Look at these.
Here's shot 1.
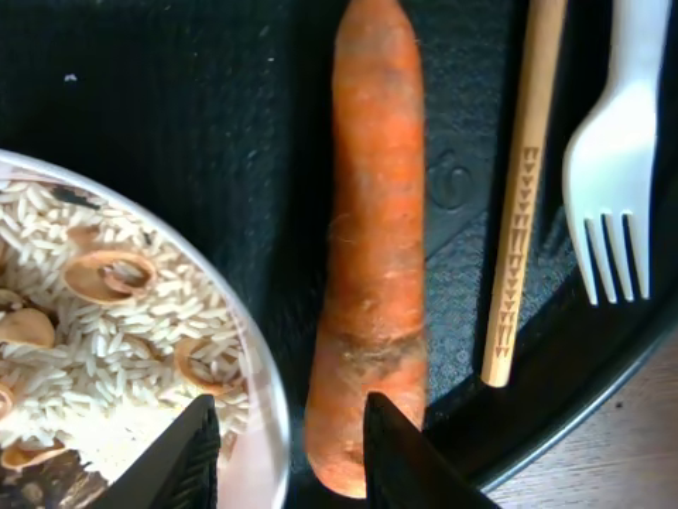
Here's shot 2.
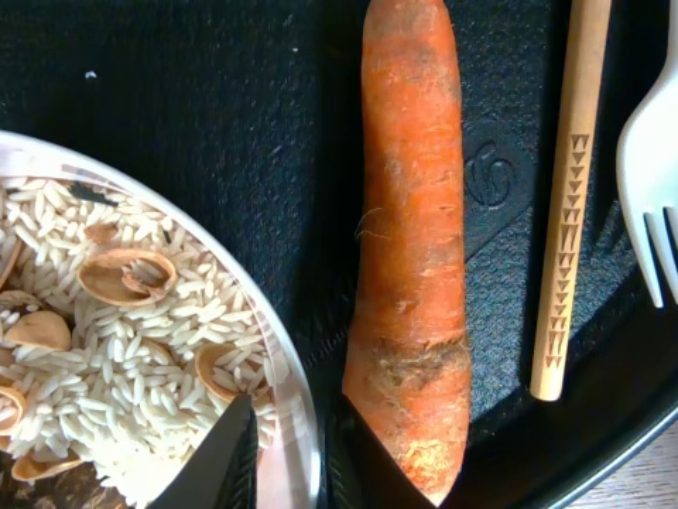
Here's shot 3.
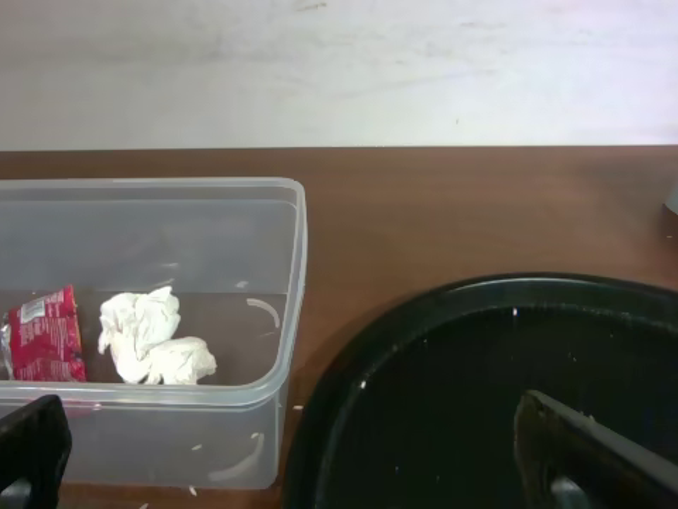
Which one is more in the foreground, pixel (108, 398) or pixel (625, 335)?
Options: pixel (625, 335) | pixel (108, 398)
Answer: pixel (108, 398)
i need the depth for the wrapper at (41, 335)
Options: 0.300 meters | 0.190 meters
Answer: 0.300 meters
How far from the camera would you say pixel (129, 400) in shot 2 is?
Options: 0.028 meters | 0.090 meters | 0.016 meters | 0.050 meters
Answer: 0.090 meters
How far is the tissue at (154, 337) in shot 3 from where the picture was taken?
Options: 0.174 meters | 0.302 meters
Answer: 0.302 meters
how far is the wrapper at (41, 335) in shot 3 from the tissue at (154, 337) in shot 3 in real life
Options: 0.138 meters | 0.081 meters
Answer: 0.081 meters
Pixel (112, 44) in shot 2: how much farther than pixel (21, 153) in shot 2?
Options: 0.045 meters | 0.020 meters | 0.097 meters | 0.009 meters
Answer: 0.020 meters
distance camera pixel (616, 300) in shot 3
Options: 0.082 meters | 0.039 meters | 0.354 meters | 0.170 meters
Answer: 0.354 meters
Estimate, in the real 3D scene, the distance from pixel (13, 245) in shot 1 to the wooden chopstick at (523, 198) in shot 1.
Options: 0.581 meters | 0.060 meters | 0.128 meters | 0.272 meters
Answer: 0.128 meters
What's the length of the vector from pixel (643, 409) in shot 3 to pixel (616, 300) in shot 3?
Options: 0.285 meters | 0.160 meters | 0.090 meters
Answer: 0.090 meters
